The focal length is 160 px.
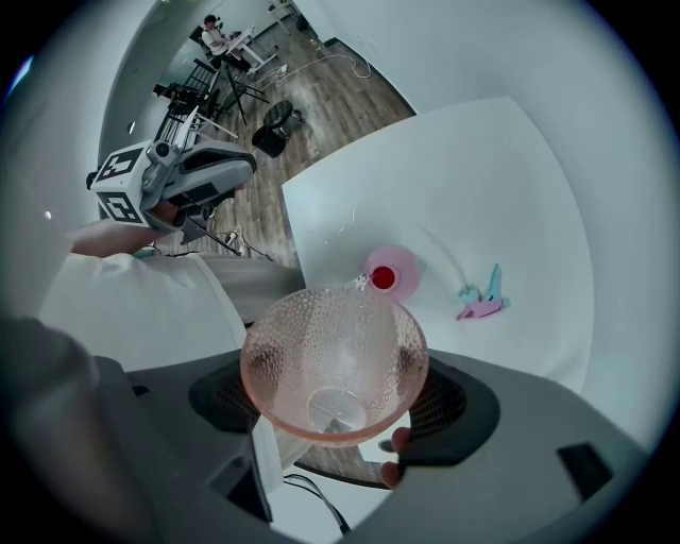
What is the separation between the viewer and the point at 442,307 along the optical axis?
23.9 centimetres

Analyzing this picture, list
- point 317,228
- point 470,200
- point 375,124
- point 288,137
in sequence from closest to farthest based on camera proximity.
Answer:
point 470,200
point 317,228
point 375,124
point 288,137

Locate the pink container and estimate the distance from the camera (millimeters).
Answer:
[393,273], 135 millimeters

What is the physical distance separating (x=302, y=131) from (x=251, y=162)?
1735 mm

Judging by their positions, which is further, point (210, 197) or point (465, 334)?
point (465, 334)

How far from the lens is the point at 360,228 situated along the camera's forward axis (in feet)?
0.97

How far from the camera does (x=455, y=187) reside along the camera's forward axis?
221mm

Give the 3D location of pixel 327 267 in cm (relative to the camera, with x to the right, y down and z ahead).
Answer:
(-1.6, -0.6, 32.6)

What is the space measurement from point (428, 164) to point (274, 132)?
1751 millimetres

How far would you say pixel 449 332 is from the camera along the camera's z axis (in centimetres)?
23.3

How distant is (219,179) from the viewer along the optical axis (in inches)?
5.03

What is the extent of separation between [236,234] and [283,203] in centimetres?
73.3

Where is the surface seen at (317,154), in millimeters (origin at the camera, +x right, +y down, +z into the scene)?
(-161, -1012, 1231)

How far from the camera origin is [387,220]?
0.28 meters

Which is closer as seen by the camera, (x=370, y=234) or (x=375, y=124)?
(x=370, y=234)

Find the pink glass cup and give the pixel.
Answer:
[335,355]

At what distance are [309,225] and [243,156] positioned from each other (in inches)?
8.45

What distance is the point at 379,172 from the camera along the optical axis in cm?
27.6

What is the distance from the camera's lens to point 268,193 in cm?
146.5
